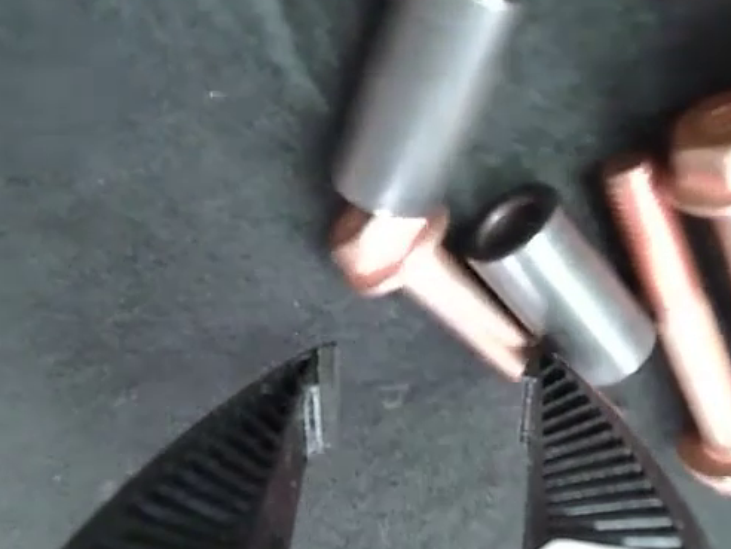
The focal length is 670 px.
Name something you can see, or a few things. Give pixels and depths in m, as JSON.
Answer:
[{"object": "short sleeve", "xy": [559, 289], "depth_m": 0.114}, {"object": "copper bolt", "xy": [433, 280], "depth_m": 0.118}, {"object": "desk", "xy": [122, 198], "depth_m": 0.119}]

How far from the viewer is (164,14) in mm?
103

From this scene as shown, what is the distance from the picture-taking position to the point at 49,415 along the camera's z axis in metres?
0.156

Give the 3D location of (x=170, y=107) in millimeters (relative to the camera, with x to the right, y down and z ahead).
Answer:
(-31, -26, 108)

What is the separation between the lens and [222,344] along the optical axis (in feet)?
0.436

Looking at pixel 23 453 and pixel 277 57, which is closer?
pixel 277 57

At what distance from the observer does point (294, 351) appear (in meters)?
0.132

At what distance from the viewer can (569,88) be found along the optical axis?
104 mm

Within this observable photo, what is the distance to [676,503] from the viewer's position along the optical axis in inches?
3.34

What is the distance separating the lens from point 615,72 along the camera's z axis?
102 millimetres

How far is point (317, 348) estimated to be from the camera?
0.125 meters

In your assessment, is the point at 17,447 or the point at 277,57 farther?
the point at 17,447

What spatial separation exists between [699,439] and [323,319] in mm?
88

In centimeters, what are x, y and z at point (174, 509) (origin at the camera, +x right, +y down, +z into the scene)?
(-2.4, 3.0, 8.7)

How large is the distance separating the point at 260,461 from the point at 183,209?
4.7cm

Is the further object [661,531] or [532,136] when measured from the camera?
[532,136]

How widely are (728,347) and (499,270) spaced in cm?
5.6

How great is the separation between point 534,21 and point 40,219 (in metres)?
0.091
